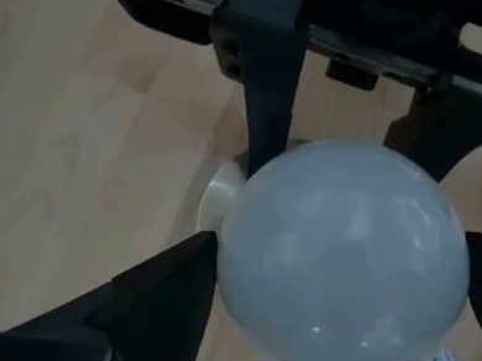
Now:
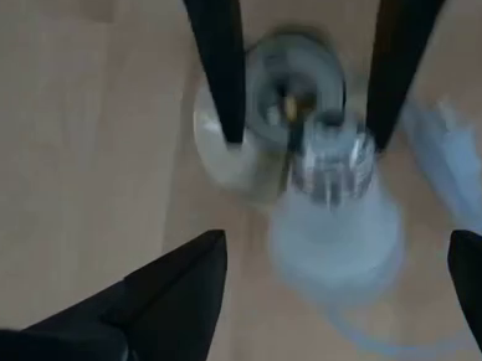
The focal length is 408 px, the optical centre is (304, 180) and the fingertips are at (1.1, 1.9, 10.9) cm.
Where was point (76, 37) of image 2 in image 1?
[108, 97]
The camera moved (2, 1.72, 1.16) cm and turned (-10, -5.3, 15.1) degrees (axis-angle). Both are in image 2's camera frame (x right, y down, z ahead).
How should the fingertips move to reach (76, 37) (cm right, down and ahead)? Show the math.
In image 1: (108, 97)
Lens distortion: small
Without the rotation = (108, 97) rotated by (10, 5.3, -15.1) degrees = (122, 76)
Shift in x = 122 - 76 = 46 px
Pixels from centre = 122 - 304 = -182 px
Depth = (focal length * move right - pixels from centre * move ahead) / shift = (408 * 2 - (-182) * 1.16) / 46 = (816 - (-211.12)) / 46 = 1027.12 / 46 = 22.3 cm
Right of the camera ~ -12.6 cm
Down from the camera ~ -8.0 cm
From the fingertips = (right, down, depth) - fingertips = (-12.6, -8.0, 22.3) - (1.1, 1.9, 10.9) = (-13.7, -9.9, 11.4) cm
Between the fingers? no
